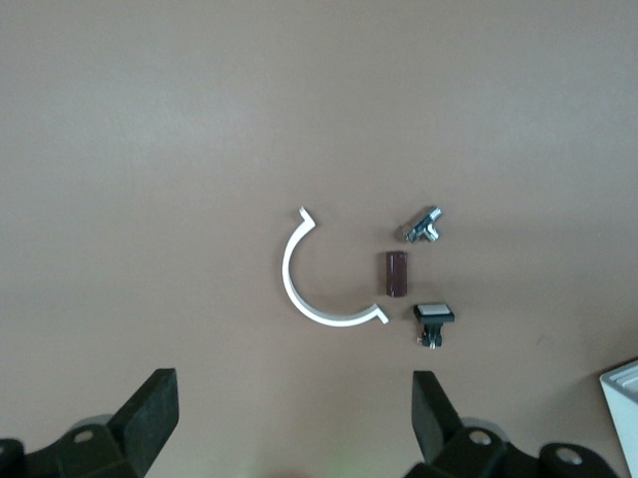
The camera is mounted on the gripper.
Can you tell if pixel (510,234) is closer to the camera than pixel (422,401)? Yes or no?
no

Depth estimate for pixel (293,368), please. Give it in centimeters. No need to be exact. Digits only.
59

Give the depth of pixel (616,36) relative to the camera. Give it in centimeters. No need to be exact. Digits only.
53

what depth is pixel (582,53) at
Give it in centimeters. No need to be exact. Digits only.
53

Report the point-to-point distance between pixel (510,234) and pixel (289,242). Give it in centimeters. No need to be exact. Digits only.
32

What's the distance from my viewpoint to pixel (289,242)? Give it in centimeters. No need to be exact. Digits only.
55

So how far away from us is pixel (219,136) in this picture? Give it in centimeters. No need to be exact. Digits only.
53

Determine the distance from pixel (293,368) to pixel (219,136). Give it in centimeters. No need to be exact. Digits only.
35

